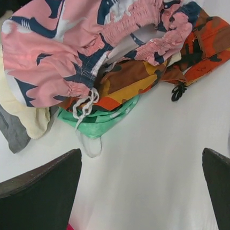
lateral delta fingertips to the grey strip at [0, 117]
Give it in cm. Round it.
For the grey strip at [0, 117]: 31 centimeters left.
How far should I advance the hand so its fingertips are level with the grey strip at [0, 117], in cm? Round it.
Something like 23 centimeters.
